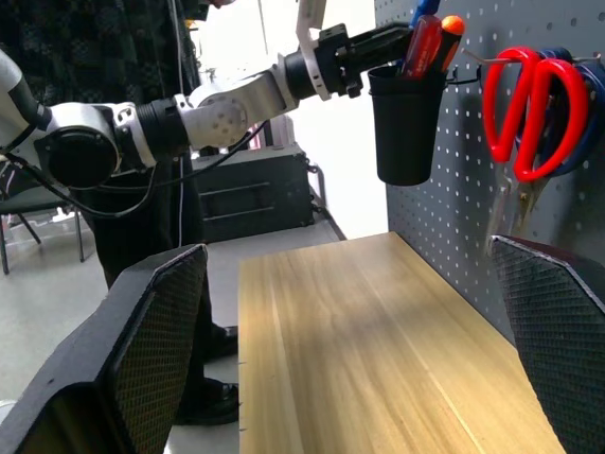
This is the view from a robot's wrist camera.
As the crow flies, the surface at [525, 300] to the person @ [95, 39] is 34.4 inches.
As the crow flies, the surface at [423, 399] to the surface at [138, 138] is 14.1 inches.
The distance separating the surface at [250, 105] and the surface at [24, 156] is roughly 8.0 inches.
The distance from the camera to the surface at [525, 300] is 3.4 inches.
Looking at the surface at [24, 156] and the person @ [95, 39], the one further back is the person @ [95, 39].
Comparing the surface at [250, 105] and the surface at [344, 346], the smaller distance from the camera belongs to the surface at [250, 105].
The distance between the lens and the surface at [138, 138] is 15.7 inches.
